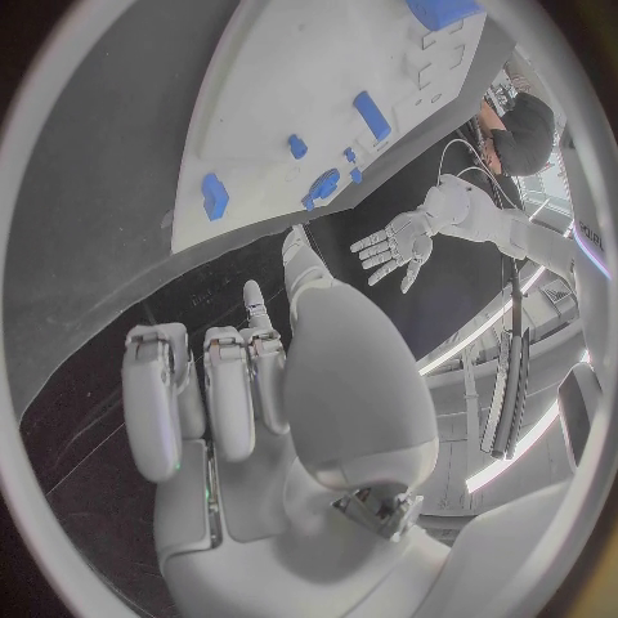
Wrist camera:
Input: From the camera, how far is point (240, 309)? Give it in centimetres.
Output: 77.6 cm
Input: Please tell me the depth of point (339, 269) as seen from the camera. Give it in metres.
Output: 1.121 m
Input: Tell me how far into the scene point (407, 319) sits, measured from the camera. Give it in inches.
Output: 43.7 in
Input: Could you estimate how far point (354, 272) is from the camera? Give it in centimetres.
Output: 110.5 cm
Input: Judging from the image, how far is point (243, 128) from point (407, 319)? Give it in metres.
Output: 1.297 m
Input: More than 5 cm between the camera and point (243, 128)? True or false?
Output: true
